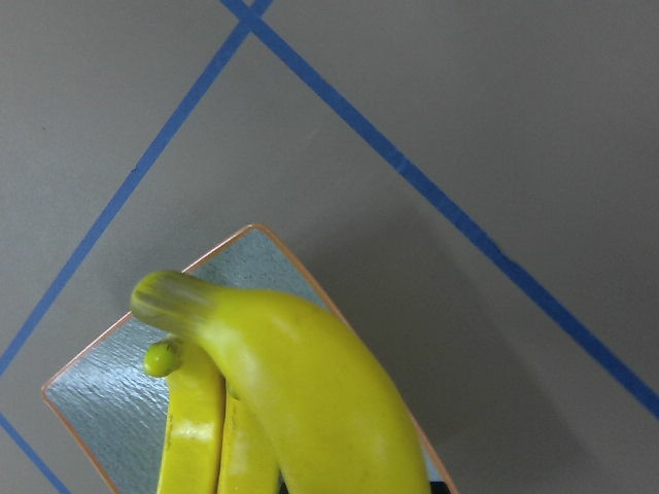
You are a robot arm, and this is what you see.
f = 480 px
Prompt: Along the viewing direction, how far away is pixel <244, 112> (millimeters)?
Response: 322 mm

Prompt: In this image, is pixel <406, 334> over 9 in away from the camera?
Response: Yes

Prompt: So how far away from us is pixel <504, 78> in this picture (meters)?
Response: 0.276 m

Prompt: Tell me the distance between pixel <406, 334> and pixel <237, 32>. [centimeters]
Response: 22.8 cm

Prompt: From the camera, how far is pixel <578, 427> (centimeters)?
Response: 29.5 cm

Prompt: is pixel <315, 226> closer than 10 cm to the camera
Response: No

